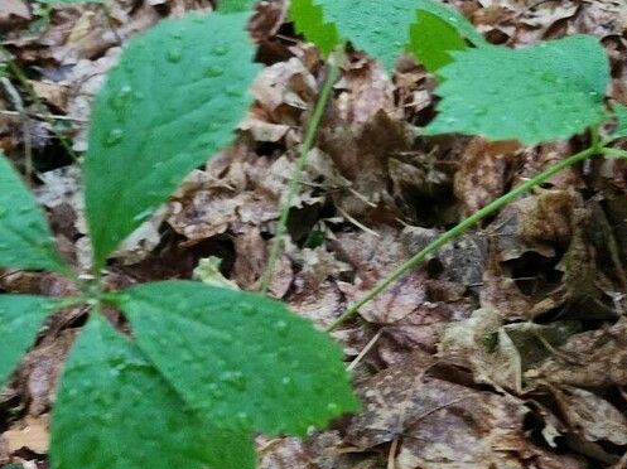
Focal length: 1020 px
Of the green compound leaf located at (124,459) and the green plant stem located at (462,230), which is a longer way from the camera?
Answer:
the green plant stem
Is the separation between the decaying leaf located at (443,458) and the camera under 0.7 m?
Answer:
yes
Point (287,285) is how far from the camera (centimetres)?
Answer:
38.4 cm
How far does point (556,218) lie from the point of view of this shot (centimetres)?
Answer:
35.2 cm
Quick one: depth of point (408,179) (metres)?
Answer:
0.402 m
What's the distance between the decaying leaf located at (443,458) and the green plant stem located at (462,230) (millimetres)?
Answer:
70 mm
